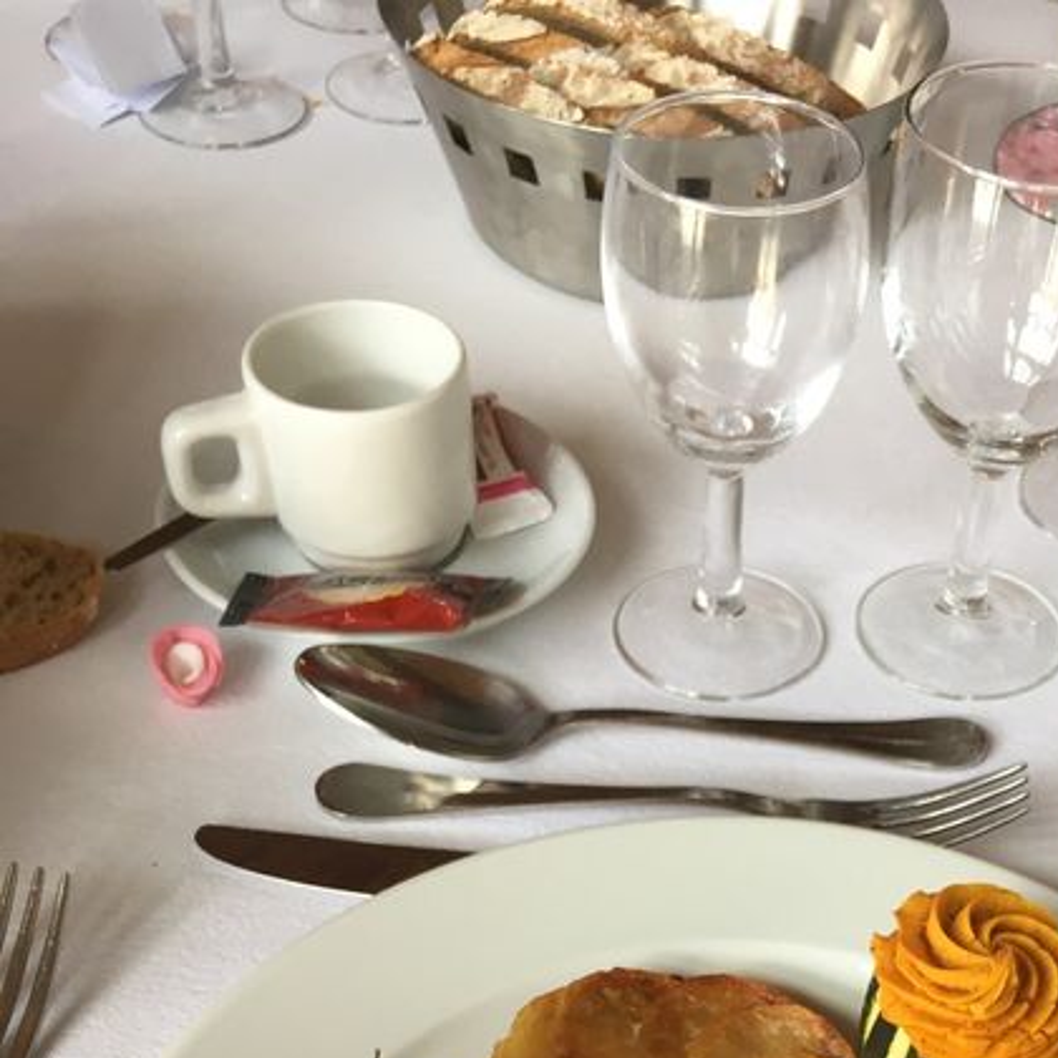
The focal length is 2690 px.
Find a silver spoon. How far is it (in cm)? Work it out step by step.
Location: (520, 719)
Endpoints: (298, 678), (988, 749)
Span in pixels = √((988 − 298)² + (749 − 678)²) = 694 px
Real span ≈ 17.3 cm
Depth = focal length × real span ÷ span in pixels = 2690 × 17.3 ÷ 694 = 67.1 cm
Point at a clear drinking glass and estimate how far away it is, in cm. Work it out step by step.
Location: (1013, 326)
Endpoints: (948, 693), (1054, 64)
Span in pixels = √((1054 − 948)² + (693 − 64)²) = 638 px
Real span ≈ 15.8 cm
Depth = focal length × real span ÷ span in pixels = 2690 × 15.8 ÷ 638 = 66.6 cm
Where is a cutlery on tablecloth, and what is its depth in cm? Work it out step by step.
Location: (875, 814)
Endpoints: (316, 789), (1026, 809)
Span in pixels = √((1026 − 316)² + (809 − 789)²) = 710 px
Real span ≈ 17.2 cm
Depth = focal length × real span ÷ span in pixels = 2690 × 17.2 ÷ 710 = 65.2 cm
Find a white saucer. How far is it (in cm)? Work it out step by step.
Location: (494, 555)
Endpoints: (172, 560), (590, 530)
Span in pixels = √((590 − 172)² + (560 − 530)²) = 419 px
Real span ≈ 11.0 cm
Depth = focal length × real span ÷ span in pixels = 2690 × 11.0 ÷ 419 = 70.6 cm
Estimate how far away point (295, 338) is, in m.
0.70
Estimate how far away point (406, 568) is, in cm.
70.0
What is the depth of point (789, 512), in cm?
75.6
